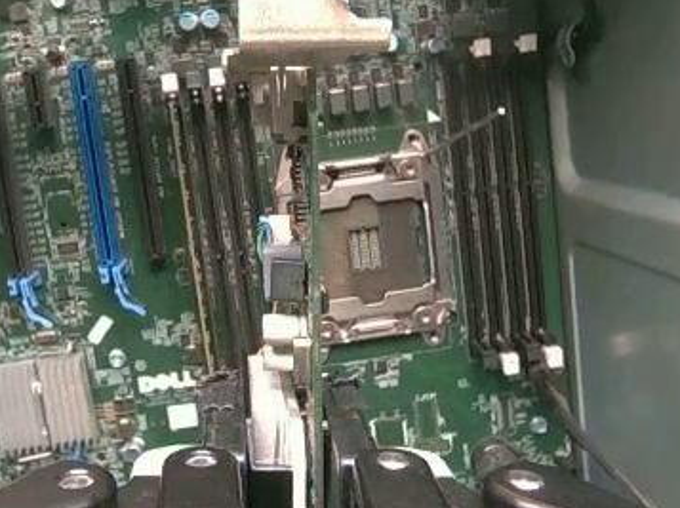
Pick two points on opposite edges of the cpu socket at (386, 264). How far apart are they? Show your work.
Real size ~ 8.3 cm
Opposite edges: (382, 156), (389, 334)
Size in pixels = sqrt((389 - 382)**2 + (334 - 156)**2) = 178 px
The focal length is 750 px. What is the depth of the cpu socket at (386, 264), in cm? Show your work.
Distance = focal length * real size / size in pixels = 750 * 8.3 / 178 = 35.0 cm
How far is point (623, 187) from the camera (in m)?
0.297
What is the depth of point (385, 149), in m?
0.342
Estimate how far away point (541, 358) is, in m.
0.341
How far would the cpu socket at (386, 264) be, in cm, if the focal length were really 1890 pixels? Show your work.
Distance = focal length * real size / size in pixels = 1890 * 8.3 / 178 = 88.1 cm
